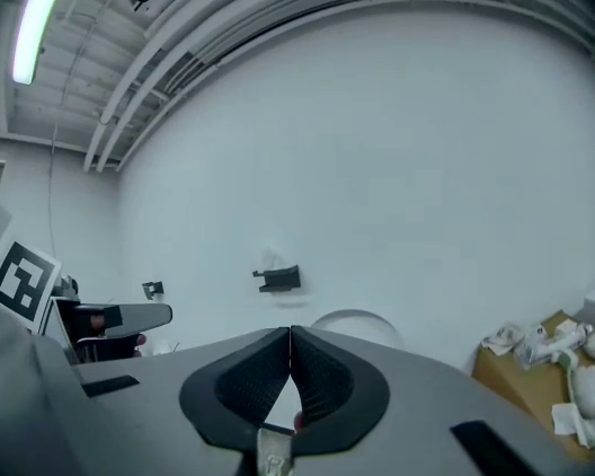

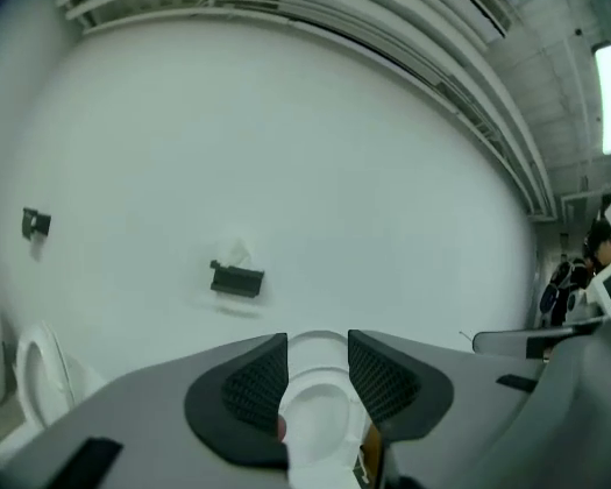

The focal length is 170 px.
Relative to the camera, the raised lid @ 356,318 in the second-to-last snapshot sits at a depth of 46 cm.
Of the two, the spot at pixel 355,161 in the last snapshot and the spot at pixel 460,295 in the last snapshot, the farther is the spot at pixel 460,295 in the last snapshot.
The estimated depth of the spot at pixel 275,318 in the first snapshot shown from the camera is 72 cm.
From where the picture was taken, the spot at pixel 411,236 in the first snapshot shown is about 52 cm away.
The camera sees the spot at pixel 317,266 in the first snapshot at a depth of 65 cm.
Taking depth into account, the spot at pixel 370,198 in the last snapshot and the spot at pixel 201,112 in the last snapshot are 78 cm apart.
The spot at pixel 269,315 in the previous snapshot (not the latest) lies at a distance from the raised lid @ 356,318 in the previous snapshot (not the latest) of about 42 cm.
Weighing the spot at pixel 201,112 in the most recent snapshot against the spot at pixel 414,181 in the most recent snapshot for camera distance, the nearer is the spot at pixel 201,112 in the most recent snapshot.
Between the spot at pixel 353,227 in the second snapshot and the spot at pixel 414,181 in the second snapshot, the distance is 45 cm.
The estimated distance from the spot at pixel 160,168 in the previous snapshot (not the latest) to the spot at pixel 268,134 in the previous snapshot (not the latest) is 99 cm.
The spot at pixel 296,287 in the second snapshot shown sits 63 cm from the camera.
